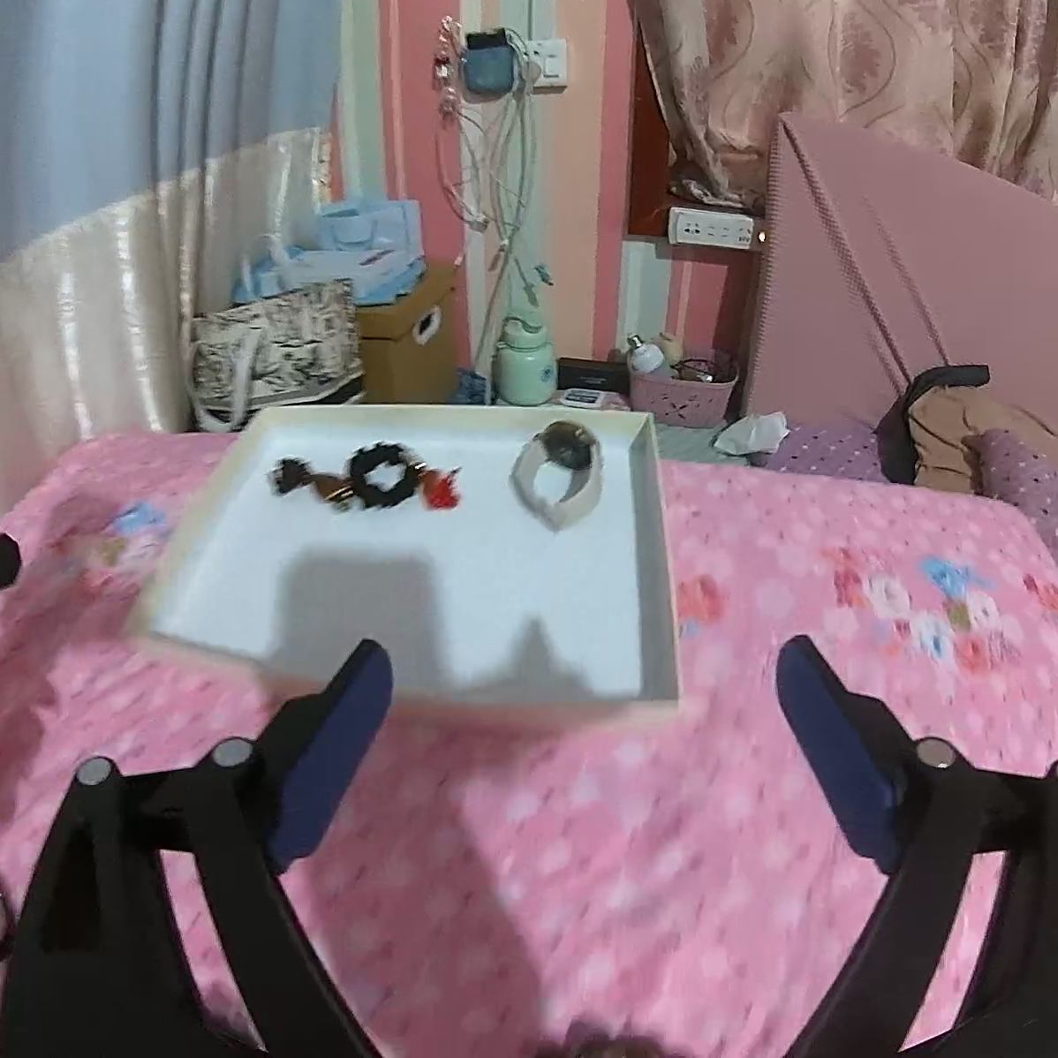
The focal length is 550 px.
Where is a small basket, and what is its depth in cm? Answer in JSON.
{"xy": [675, 402], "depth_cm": 94.8}
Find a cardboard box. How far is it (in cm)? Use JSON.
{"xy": [404, 338], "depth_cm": 80.5}
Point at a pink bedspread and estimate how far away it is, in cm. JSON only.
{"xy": [665, 880], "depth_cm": 19.8}
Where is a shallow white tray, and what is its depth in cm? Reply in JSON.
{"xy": [502, 613], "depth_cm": 31.2}
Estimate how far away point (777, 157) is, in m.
0.690
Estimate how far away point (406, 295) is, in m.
0.785
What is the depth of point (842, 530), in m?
0.357
